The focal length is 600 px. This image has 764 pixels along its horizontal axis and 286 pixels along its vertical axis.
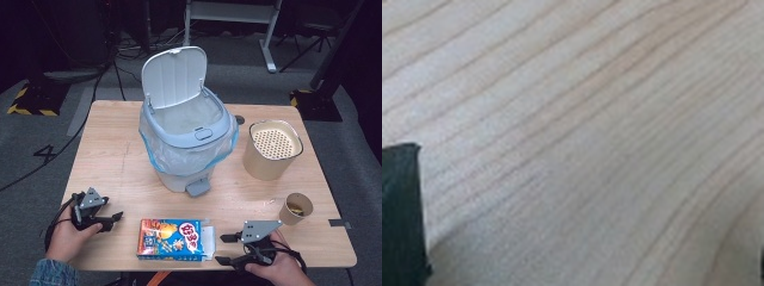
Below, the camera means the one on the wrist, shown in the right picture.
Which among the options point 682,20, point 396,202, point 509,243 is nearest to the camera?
point 396,202

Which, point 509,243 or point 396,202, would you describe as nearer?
point 396,202

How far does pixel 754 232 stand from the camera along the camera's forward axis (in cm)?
11.1

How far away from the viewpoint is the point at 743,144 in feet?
0.398

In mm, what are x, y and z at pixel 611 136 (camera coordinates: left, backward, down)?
(-8, -121, -1)

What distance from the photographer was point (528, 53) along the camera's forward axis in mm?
131

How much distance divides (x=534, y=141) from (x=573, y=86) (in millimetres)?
16

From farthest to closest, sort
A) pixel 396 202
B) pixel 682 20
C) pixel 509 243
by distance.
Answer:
1. pixel 682 20
2. pixel 509 243
3. pixel 396 202

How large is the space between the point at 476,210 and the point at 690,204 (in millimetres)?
41

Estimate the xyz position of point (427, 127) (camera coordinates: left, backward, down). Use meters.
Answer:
(0.029, -0.121, -0.003)

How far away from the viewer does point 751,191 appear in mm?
116

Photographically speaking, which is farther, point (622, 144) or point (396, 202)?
point (622, 144)

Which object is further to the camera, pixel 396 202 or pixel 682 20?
pixel 682 20

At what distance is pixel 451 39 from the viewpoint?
0.435 feet

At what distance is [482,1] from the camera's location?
0.455 ft

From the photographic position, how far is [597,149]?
4.71 inches

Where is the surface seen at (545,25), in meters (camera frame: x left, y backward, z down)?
(0.006, -0.135, -0.025)

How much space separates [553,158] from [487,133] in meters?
0.014

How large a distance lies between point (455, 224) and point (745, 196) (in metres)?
0.056

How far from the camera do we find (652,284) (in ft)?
0.345

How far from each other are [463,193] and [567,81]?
33mm

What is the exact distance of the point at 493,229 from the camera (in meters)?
0.110
